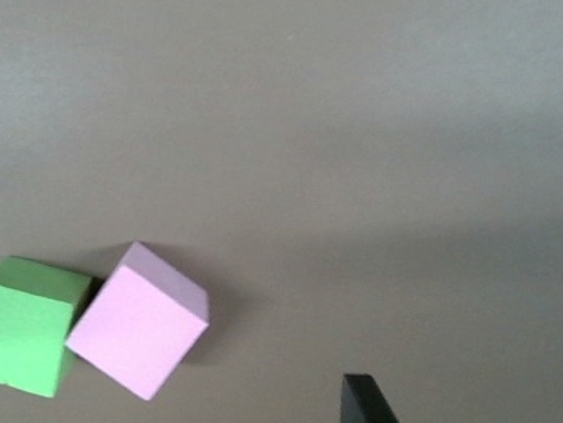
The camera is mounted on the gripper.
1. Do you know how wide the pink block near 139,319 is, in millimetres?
60
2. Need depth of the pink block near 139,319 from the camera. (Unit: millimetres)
341
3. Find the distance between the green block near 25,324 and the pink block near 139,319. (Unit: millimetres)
69
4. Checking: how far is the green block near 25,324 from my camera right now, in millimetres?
347
